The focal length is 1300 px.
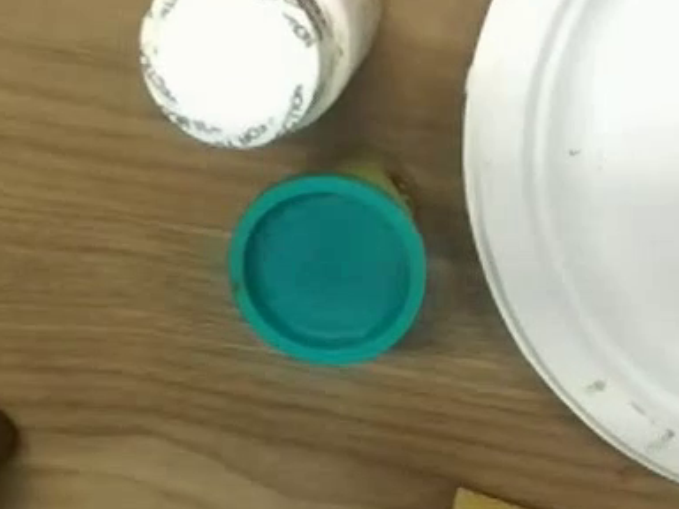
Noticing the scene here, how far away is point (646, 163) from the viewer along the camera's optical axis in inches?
14.32

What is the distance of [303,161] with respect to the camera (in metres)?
0.380

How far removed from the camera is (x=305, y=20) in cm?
28.2

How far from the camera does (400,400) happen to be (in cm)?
40.1

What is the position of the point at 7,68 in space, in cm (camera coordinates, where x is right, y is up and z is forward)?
(-9.3, 5.2, 38.6)

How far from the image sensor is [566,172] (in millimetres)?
365

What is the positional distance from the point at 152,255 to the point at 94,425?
6.3 cm

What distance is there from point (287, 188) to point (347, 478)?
12.5cm

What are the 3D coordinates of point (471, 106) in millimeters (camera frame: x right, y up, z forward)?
(35, 39, 347)

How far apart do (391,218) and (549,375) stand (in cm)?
7.9

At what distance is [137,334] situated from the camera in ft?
1.338

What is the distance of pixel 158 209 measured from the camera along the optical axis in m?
0.393

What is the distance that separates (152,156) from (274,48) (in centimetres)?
11.1

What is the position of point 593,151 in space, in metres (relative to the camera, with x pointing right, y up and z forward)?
(0.071, 0.029, 0.364)

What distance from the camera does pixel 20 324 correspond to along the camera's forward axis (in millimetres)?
413

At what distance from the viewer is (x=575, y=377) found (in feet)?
1.215
